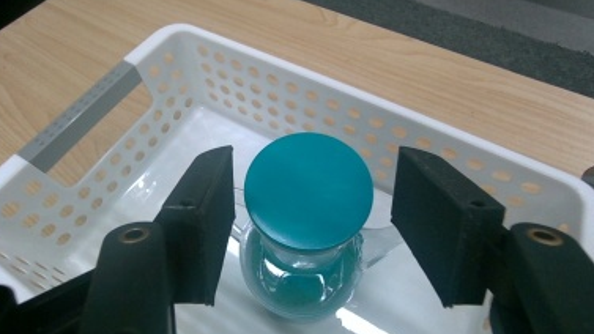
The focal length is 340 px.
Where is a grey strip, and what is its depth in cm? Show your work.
Position in the image: (77, 122)
Endpoints: (31, 163), (133, 66)
Size in the image = √((133 - 31)² + (163 - 66)²) = 141 px
True size ≈ 7.8 cm
Depth = focal length · true size / size in the image = 340 · 7.8 / 141 = 18.8 cm
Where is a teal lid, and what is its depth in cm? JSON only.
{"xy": [309, 192], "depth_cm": 8.9}
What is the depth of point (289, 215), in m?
0.086
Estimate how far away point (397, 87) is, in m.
0.293
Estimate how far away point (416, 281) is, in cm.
20.8
